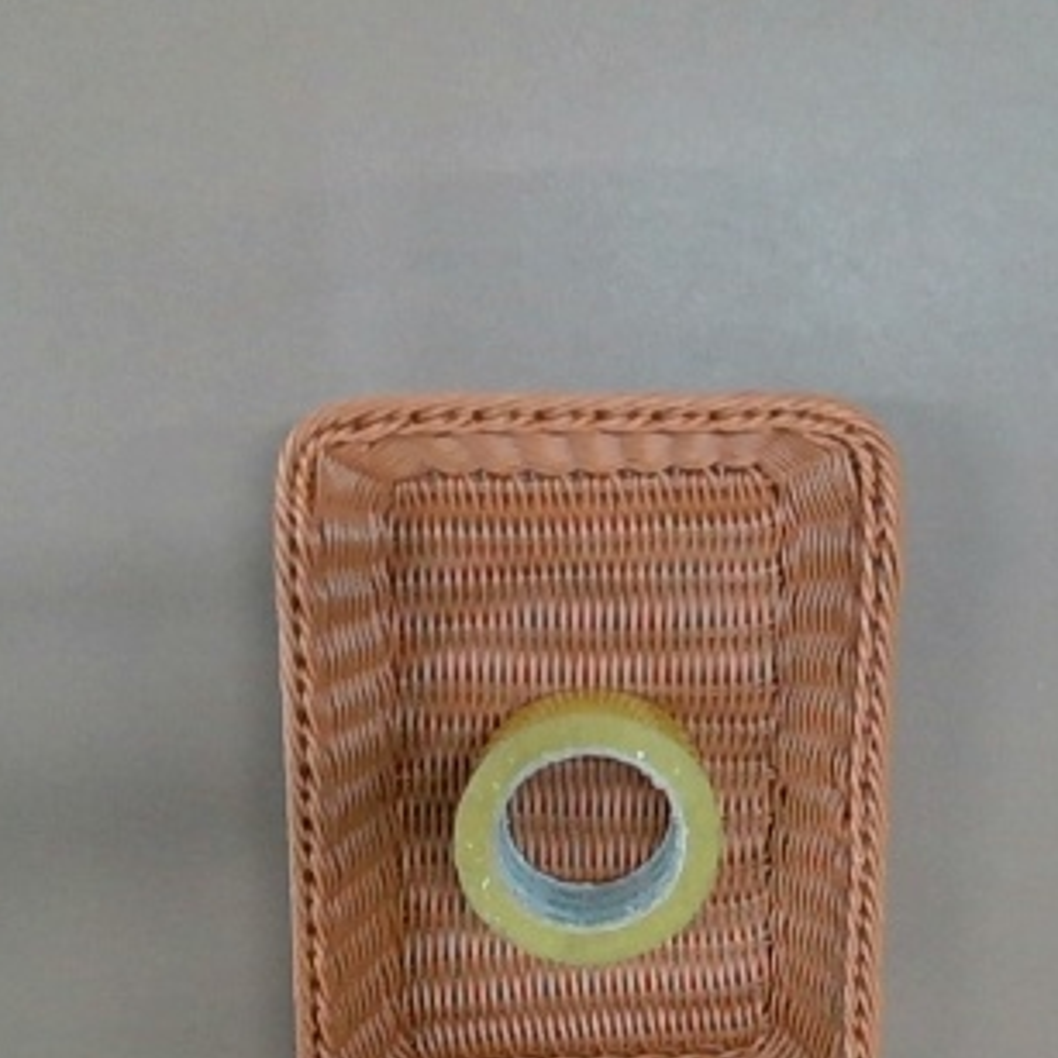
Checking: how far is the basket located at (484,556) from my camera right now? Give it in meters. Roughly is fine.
0.58 meters.

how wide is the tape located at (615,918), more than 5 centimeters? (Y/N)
Y.

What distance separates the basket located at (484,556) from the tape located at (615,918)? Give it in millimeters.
166 millimeters.

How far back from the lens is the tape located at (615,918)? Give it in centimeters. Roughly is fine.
57 centimeters.

